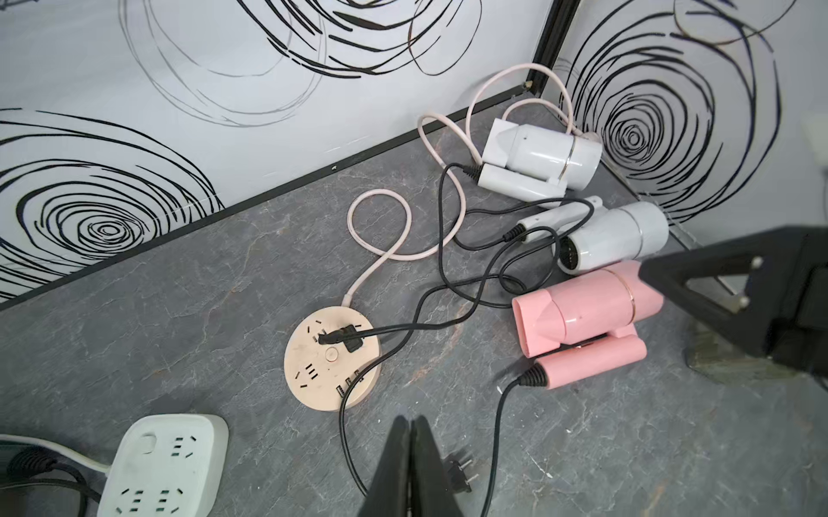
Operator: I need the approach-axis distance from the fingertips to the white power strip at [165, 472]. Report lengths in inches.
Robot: 4.1
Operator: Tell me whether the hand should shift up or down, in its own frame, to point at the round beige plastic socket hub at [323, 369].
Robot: down
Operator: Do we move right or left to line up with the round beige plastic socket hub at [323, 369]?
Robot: left
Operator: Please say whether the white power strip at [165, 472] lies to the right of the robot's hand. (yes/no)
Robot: No
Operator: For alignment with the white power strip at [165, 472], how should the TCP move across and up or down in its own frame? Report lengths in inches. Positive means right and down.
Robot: (-9.6, 8.5)
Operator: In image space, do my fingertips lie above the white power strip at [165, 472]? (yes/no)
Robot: Yes
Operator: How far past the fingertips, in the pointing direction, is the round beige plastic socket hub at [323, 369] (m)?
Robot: 0.178
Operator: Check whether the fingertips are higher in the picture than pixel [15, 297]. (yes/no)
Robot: No
